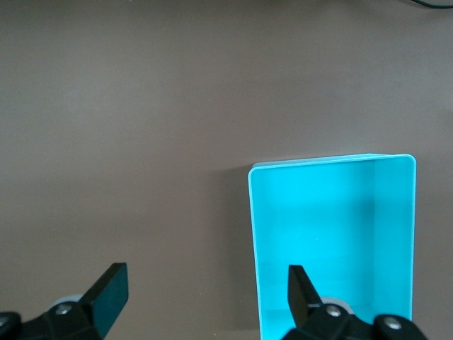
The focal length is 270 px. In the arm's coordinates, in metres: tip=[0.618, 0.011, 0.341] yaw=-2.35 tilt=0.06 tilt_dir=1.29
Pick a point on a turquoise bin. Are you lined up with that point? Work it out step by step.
Turquoise bin: at (334, 216)
Going straight down, the gripper lands at: (229, 177)
Gap right in the image: about 0.193 m
Gap up in the image: about -0.075 m
Image right, in the arm's axes = (cos(yaw), sin(yaw)) = (cos(-2.35), sin(-2.35)) = (-0.703, -0.711)
Image up, in the arm's axes = (-sin(yaw), cos(yaw)) = (0.711, -0.703)
Move = gap right * image right + gap up * image up = 0.193 * (-0.703, -0.711) + (-0.075) * (0.711, -0.703) = (-0.189, -0.084) m
Goal = tip + move = (0.618, 0.011) + (-0.189, -0.084) = (0.429, -0.073) m
Distance to move = sqrt((-0.189)^2 + (-0.084)^2) = 0.207 m
Lined up (within 0.02 m)? 0.207 >= 0.02, so no
